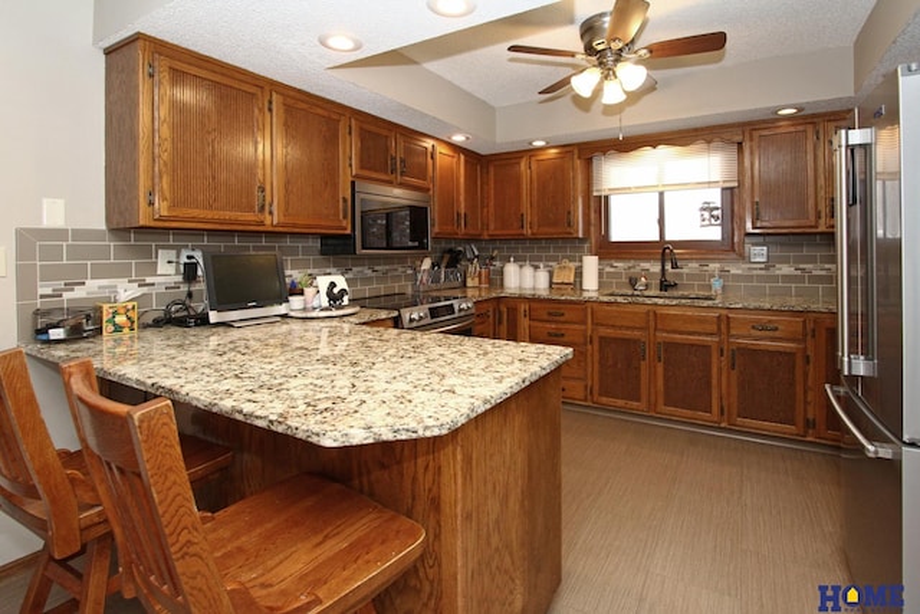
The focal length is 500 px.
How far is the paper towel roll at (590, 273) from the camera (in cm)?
410.5
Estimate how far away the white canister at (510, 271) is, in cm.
452.3
